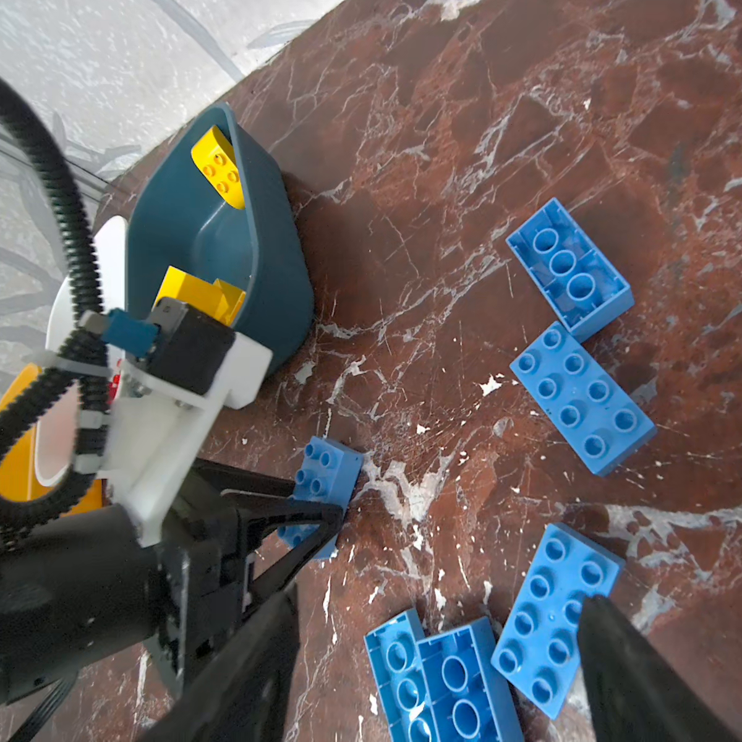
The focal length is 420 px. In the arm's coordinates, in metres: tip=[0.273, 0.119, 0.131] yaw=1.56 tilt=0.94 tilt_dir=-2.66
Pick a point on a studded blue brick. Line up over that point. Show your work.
Studded blue brick: at (470, 694)
Going straight down, the gripper lands at: (559, 571)
Error right in the picture: about -0.044 m
Error up in the picture: about -0.048 m
Picture right, in the arm's axes = (cos(yaw), sin(yaw)) = (cos(1.56), sin(1.56)) = (0.011, 1.000)
Picture up, in the arm's axes = (-sin(yaw), cos(yaw)) = (-1.000, 0.011)
Move = error right * picture right + error up * picture up = -0.044 * (0.011, 1.000) + (-0.048) * (-1.000, 0.011) = (0.048, -0.045) m
New position = tip + move = (0.273, 0.119) + (0.048, -0.045) = (0.321, 0.074) m
Length of the move = sqrt(0.048^2 + (-0.045)^2) = 0.066 m
Lined up before the move (within 0.02 m)? 0.066 >= 0.02, so no
